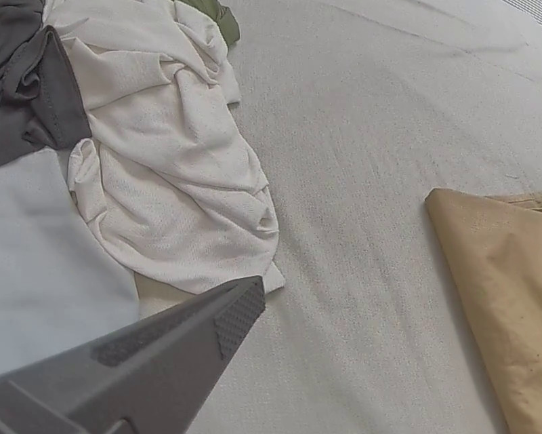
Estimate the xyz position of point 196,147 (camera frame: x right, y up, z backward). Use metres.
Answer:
(-0.052, 0.045, -0.248)

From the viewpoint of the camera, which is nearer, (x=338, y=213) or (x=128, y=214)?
(x=128, y=214)

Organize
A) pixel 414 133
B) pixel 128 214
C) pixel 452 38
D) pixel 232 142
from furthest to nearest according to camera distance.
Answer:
pixel 452 38 → pixel 414 133 → pixel 232 142 → pixel 128 214

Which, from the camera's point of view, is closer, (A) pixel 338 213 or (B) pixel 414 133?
(A) pixel 338 213

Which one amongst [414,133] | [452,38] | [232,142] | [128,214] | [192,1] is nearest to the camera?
[128,214]

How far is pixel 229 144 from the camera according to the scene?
10.70 inches

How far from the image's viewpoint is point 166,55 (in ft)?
0.832

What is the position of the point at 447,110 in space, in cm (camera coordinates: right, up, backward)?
(23.3, 13.8, -41.7)

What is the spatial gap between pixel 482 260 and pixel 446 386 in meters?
0.108

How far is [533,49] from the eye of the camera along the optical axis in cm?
74.8

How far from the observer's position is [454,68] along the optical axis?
0.489 meters

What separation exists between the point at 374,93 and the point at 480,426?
1.162ft

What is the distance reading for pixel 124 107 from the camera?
242 millimetres

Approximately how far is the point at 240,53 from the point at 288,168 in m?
0.147

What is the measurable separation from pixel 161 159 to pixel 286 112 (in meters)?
0.144

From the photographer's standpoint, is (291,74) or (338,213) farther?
(291,74)

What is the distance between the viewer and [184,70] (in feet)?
0.868

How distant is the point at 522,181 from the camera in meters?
0.380

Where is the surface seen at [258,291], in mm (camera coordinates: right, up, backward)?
(-4, -22, -110)

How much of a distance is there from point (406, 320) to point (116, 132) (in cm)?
24.2

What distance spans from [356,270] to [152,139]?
0.173 m

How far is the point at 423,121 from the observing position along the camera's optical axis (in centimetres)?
38.9

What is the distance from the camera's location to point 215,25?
0.318 metres
